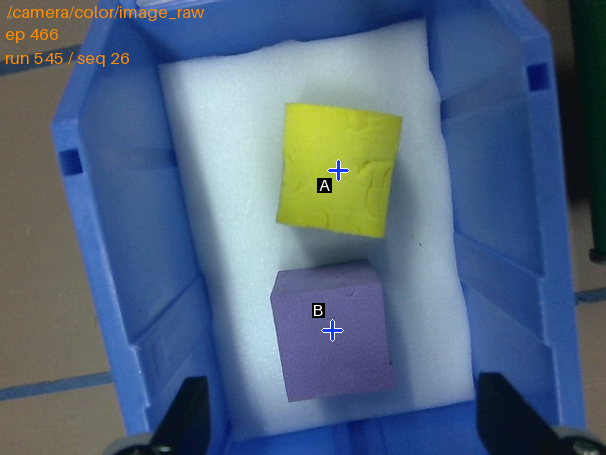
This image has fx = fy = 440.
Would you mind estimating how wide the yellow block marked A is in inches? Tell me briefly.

Best guess: 2.2 inches.

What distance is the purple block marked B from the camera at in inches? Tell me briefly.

About 9.3 inches from the camera.

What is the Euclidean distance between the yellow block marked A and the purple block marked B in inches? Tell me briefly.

The distance is about 3.4 inches.

